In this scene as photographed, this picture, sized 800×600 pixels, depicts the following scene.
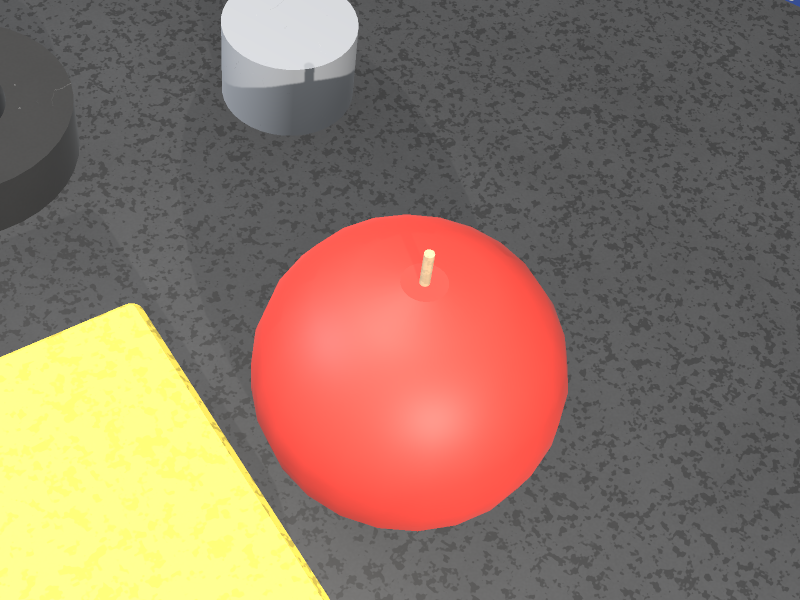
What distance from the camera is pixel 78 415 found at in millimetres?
329

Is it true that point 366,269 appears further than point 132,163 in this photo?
No

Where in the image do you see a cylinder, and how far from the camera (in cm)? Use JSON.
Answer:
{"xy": [288, 63], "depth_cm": 41.3}

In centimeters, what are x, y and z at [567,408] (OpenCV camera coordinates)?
(4.6, 3.0, 38.1)

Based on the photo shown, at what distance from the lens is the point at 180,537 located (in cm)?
31.2

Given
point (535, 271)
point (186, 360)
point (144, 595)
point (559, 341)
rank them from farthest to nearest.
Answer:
point (535, 271) → point (186, 360) → point (559, 341) → point (144, 595)

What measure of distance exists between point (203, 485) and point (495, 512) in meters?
0.08

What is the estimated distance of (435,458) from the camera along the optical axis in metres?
0.31

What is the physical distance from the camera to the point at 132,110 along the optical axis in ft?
1.42

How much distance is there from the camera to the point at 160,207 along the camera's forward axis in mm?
411

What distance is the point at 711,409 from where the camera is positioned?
0.39m

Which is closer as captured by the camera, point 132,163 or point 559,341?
point 559,341

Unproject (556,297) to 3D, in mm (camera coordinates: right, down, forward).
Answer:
(46, -1, 404)

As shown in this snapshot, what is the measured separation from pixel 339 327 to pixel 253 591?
0.06 m

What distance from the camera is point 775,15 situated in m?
0.49

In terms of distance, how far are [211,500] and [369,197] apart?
133 millimetres

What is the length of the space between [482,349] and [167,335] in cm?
11.3

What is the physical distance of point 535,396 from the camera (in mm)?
315
